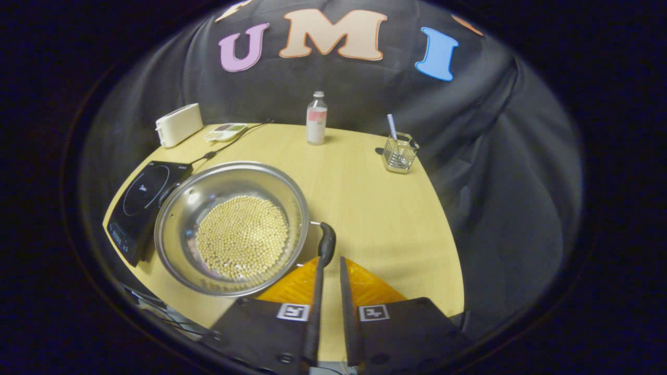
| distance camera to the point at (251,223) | 275mm |
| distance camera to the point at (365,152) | 544mm |
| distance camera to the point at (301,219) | 220mm |
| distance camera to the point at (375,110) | 621mm |
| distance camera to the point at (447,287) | 210mm |
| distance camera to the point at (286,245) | 244mm |
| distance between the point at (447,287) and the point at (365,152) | 498mm |
